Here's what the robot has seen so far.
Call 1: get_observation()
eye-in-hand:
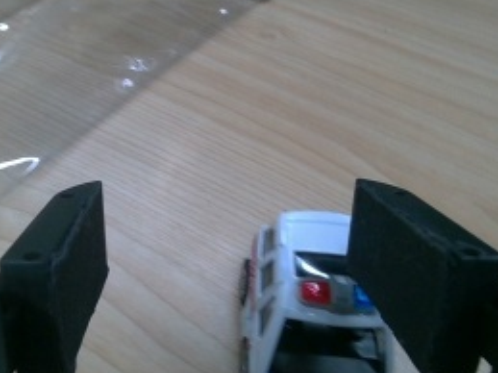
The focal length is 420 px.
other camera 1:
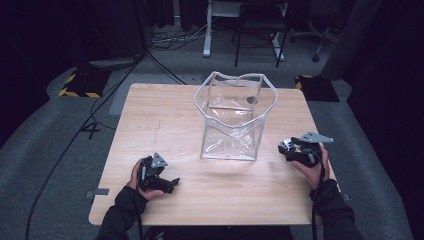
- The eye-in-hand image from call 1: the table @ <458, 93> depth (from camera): 10 inches
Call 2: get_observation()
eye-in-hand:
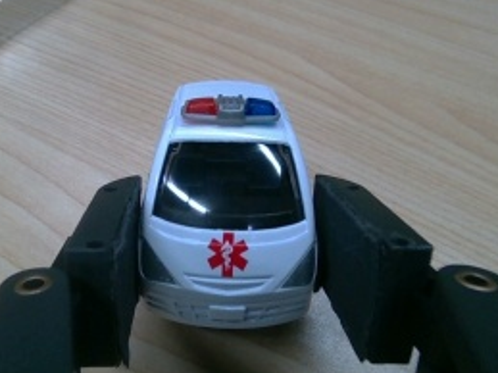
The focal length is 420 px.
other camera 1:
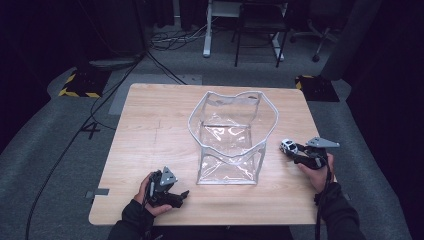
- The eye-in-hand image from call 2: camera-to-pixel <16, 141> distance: 6 inches
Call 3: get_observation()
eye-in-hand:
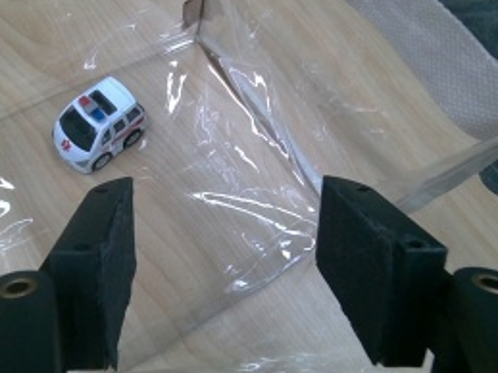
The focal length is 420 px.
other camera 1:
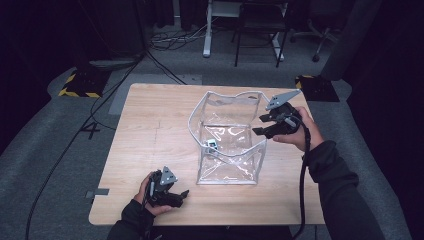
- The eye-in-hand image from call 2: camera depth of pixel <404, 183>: 6 inches
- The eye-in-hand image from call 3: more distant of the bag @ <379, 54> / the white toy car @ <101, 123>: The bag
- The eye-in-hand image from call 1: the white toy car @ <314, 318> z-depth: 4 inches
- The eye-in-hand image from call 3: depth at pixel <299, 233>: 12 inches
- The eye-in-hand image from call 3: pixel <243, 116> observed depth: 13 inches
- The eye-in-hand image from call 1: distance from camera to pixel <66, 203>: 3 inches
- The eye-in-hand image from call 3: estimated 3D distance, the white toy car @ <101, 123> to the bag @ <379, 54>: 10 inches
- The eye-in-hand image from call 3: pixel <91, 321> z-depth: 3 inches
